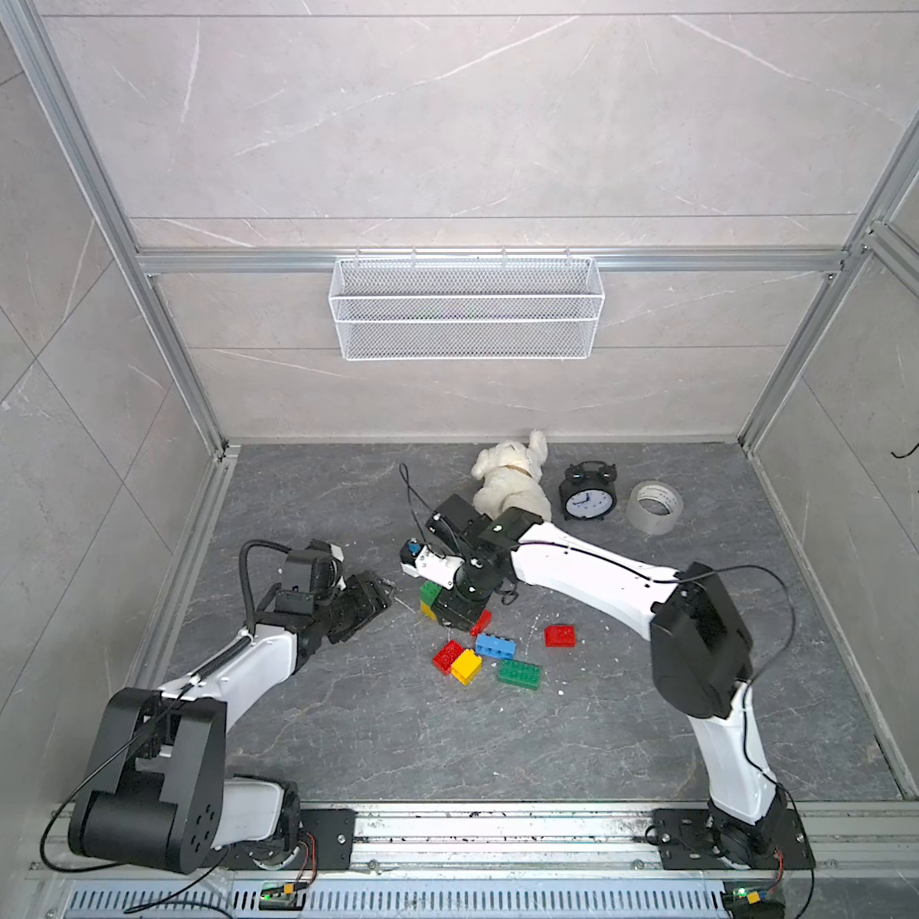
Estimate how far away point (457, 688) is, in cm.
89.0
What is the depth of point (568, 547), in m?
0.618
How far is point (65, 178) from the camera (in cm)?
80.5
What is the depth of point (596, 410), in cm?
120.0
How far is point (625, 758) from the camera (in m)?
0.822
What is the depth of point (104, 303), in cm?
87.1
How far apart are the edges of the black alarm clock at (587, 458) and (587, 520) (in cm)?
13.0
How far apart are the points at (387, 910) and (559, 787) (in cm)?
27.3
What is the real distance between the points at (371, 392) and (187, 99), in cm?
56.5
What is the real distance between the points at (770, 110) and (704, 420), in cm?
60.2
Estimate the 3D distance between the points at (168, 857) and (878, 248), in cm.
118.0
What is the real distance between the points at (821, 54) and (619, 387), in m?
0.575
